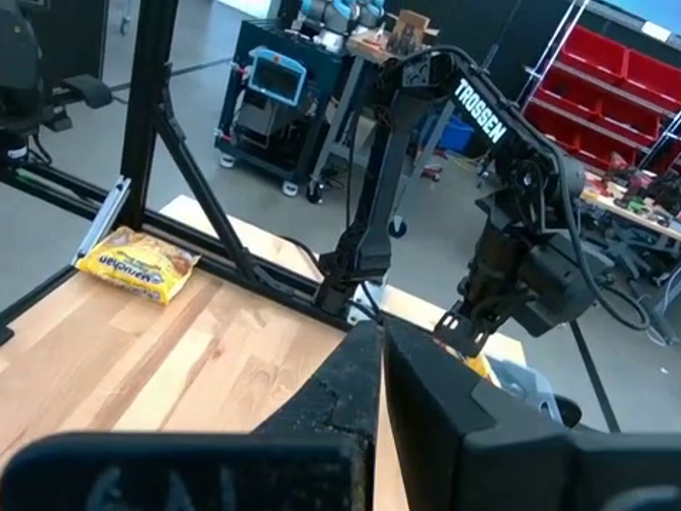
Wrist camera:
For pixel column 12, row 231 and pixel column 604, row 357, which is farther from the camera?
pixel column 604, row 357
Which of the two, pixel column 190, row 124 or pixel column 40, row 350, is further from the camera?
pixel column 190, row 124
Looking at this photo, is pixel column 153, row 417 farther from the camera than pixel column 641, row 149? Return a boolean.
false
